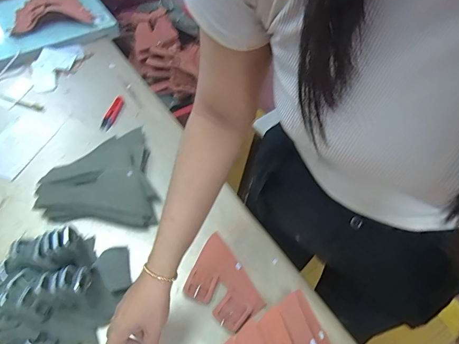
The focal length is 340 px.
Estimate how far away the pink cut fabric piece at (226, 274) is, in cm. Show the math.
Edges: (201, 251), (257, 313)
Physical size ≈ 13.5 cm
Size in the image = √((257 - 201)² + (313 - 251)²) = 84 px
Depth = focal length · physical size / size in the image = 340 · 13.5 / 84 = 54.6 cm
